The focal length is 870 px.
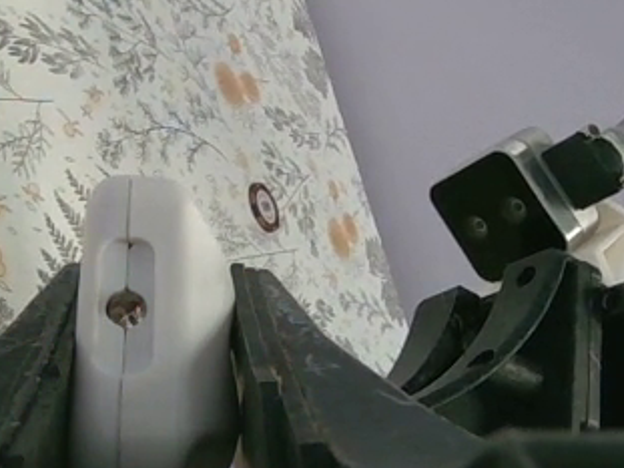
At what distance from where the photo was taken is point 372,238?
0.866 metres

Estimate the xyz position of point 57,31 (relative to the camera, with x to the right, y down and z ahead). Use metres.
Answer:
(-0.150, -0.119, 0.487)

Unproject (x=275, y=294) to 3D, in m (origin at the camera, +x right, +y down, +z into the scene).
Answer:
(-0.006, 0.009, 0.130)

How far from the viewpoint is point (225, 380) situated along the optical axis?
0.112 metres

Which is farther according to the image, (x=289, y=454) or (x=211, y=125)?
(x=211, y=125)

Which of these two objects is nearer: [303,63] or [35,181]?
[35,181]

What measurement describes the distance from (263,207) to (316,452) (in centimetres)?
59.0

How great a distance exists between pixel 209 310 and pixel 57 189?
0.353 metres

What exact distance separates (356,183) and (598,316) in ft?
2.058

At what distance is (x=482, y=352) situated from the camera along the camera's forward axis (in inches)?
9.45

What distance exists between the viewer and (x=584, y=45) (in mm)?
841

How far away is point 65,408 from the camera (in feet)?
0.306

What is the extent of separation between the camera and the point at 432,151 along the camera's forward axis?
0.896m

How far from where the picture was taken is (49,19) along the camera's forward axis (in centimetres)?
48.3

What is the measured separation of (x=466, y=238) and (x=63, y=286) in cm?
20.7

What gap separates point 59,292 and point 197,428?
0.034m

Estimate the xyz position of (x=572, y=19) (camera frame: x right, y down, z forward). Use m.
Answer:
(0.243, -0.204, 0.845)

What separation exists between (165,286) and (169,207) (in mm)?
12

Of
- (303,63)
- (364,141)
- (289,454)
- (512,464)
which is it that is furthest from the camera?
(364,141)

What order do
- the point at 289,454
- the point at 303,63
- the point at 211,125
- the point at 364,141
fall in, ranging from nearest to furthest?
the point at 289,454 → the point at 211,125 → the point at 303,63 → the point at 364,141

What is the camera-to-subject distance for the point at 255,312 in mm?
119

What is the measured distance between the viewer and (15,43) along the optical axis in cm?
44.7

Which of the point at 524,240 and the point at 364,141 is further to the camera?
the point at 364,141
